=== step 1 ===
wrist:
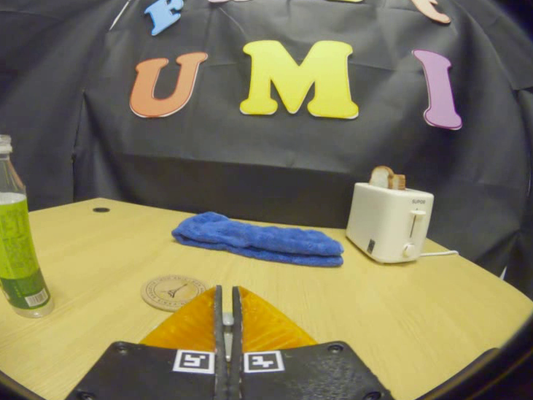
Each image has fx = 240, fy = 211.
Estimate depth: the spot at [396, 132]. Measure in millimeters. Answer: 565 mm.
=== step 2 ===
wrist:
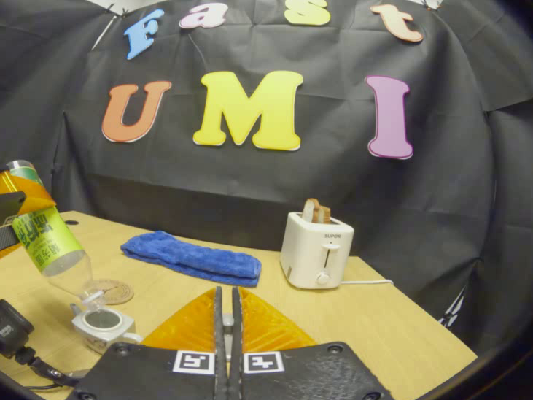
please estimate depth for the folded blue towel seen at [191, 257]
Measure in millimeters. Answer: 520 mm.
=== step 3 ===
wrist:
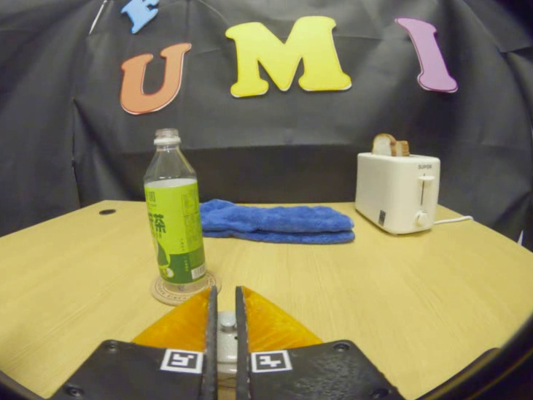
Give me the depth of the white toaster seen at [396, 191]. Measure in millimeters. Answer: 394 mm.
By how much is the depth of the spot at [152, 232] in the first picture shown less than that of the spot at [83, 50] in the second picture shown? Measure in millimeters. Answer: 215 mm.
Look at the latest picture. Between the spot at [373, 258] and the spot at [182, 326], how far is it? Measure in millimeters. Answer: 331 mm.
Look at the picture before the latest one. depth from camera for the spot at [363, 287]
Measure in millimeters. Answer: 500 mm.
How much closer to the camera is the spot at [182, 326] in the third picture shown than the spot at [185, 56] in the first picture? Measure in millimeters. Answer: 586 mm.
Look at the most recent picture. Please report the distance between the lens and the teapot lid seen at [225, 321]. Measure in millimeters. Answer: 99 mm.
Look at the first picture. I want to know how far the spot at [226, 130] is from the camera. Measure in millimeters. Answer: 671 mm.
